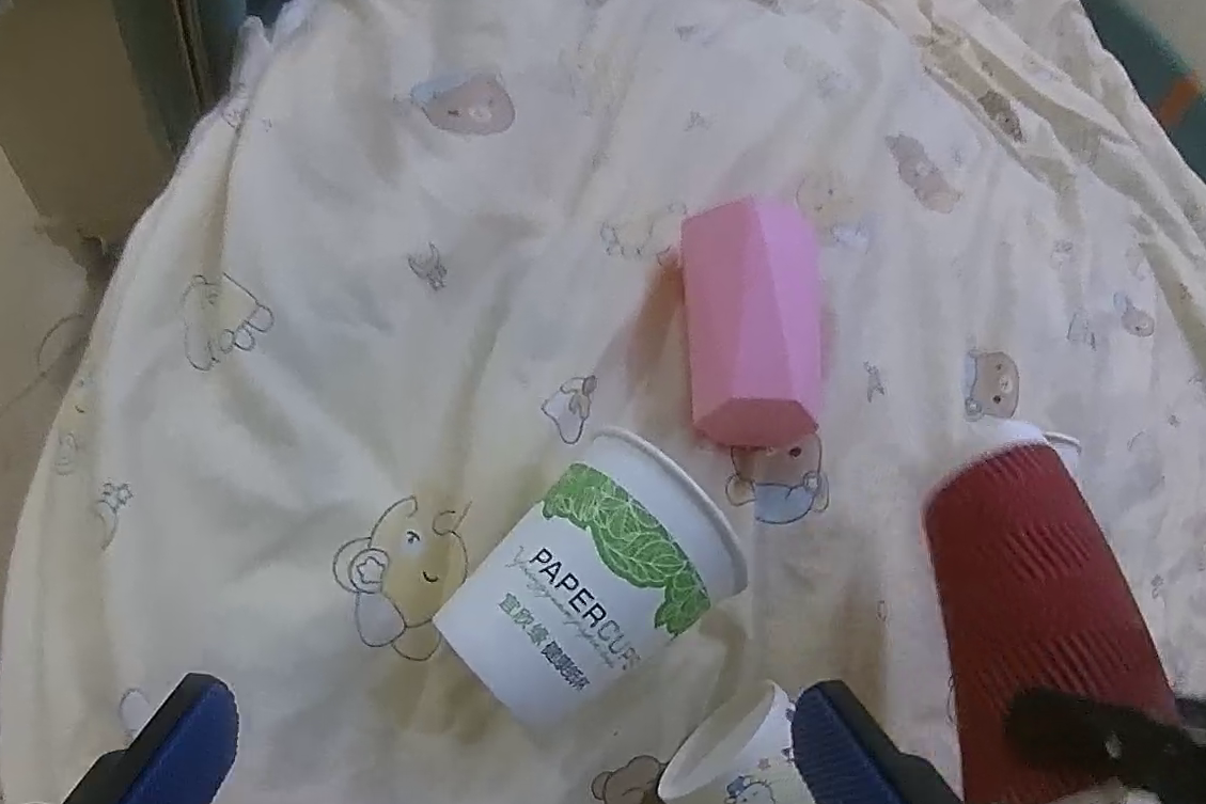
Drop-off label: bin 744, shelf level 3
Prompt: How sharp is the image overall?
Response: Somewhat soft and grainy

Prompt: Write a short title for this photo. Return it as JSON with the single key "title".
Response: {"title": "Cups on a Cartoon-Print Cloth"}

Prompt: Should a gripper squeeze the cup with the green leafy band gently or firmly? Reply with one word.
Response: Gently

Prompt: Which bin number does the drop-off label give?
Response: The label gives bin 744.

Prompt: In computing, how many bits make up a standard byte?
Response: Eight bits

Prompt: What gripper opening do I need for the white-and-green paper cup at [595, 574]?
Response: 2.3 inches

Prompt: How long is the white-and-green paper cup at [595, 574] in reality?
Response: 3.3 inches

